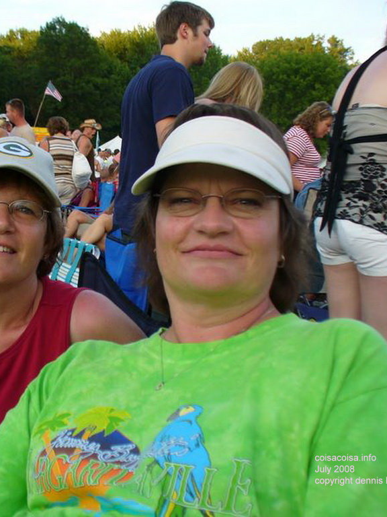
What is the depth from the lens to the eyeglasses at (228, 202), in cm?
83.9
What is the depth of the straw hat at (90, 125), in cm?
1040.0
